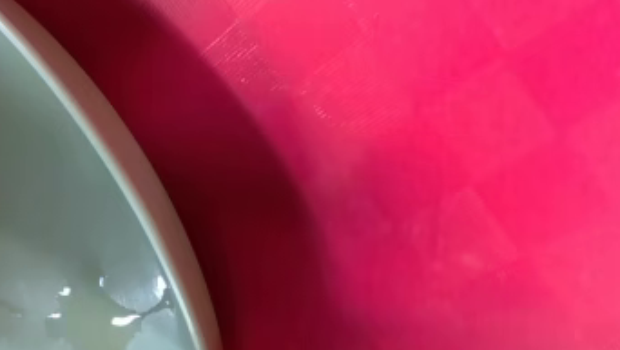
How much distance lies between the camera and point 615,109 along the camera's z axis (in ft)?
0.258

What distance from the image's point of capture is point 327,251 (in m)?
0.094

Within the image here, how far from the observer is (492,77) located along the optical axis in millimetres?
80

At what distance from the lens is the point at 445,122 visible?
0.084m

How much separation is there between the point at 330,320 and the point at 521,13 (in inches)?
2.10

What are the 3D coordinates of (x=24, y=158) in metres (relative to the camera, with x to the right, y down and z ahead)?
(-0.051, -0.003, 0.099)

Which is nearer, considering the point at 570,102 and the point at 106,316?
the point at 570,102

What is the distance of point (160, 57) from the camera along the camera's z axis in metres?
0.090

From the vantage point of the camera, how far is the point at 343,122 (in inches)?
3.41

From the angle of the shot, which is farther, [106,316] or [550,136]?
[106,316]

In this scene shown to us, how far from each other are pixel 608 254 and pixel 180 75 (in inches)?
2.56

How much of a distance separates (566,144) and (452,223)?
0.018m

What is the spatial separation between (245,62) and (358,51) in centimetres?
1.7

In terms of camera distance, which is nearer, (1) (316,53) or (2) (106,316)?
(1) (316,53)

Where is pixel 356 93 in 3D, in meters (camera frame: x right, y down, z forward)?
(0.006, -0.012, 0.085)

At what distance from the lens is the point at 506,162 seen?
0.274 feet

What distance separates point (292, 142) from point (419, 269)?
0.027m

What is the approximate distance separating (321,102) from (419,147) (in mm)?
15

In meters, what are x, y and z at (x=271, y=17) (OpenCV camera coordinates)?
(-0.006, -0.023, 0.084)

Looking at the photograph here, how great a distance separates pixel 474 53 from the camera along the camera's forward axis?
0.080 meters

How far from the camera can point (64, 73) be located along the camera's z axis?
0.089 metres
